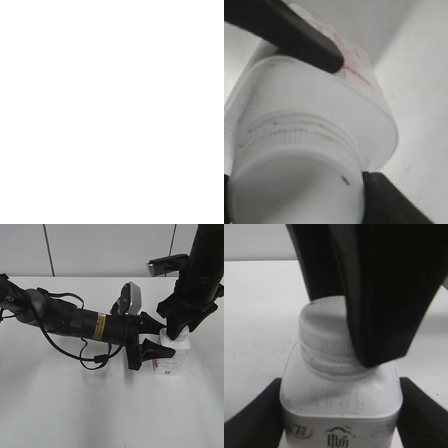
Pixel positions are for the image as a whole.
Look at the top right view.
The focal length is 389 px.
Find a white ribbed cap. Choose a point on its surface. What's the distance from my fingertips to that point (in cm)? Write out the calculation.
Where the fingertips would meet: at (296, 202), depth ≈ 12.1 cm
White ribbed cap: at (295, 203), depth ≈ 10.3 cm
Forward = object depth - fingertip depth = 10.3 - 12.1 = -1.8 cm
Right of the fingertips ≈ 0.0 cm
Down from the fingertips ≈ -0.4 cm
Straight-line distance = sqrt(forward^2 + right^2 + down^2) = sqrt((-1.8)^2 + 0.0^2 + (-0.4)^2) = 1.8 cm
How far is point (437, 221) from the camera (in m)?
0.253
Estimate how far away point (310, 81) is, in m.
0.115
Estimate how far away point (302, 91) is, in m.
0.114
